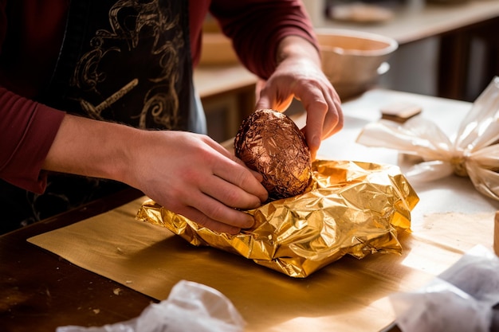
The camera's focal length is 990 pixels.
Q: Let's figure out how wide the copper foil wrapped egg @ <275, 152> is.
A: 76 mm
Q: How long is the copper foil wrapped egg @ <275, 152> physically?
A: 112 mm
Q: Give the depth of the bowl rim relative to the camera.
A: 1881 mm
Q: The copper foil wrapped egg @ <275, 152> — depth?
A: 1178 mm
